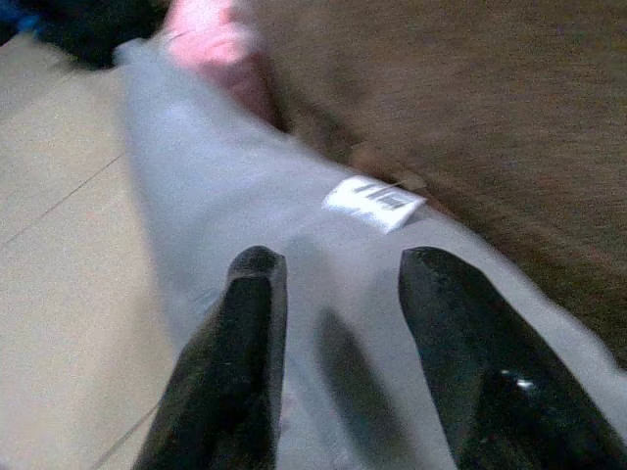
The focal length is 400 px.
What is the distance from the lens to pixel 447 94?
156 mm

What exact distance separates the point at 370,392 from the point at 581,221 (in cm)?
9.0

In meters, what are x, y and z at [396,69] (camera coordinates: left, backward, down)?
(-0.036, -0.172, -0.072)

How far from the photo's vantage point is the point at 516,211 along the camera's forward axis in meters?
0.144

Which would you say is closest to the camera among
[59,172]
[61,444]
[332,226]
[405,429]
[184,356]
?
[184,356]

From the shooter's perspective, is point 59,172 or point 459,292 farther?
point 59,172

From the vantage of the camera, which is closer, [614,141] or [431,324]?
[431,324]

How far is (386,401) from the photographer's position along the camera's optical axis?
0.334 feet

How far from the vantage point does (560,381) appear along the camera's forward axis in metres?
0.060

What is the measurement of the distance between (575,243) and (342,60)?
132mm

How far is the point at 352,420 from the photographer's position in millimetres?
109

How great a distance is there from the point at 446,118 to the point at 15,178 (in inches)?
42.67

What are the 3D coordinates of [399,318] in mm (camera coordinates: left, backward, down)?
(-22, -105, 23)

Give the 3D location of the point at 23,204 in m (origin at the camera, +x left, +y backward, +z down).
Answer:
(0.638, -0.859, -0.063)

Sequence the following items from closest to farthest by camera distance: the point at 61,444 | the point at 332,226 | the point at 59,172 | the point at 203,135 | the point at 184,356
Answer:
the point at 184,356
the point at 332,226
the point at 203,135
the point at 61,444
the point at 59,172

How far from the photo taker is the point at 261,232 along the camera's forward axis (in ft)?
0.461

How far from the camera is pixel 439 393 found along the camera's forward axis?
3.06 inches

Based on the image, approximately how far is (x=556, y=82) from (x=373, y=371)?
11.2 centimetres

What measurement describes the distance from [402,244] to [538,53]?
0.086 meters

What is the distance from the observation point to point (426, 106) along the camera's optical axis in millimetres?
162

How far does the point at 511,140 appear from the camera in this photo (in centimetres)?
14.0

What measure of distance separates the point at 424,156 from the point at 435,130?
0.011 meters

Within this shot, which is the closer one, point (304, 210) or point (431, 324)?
point (431, 324)
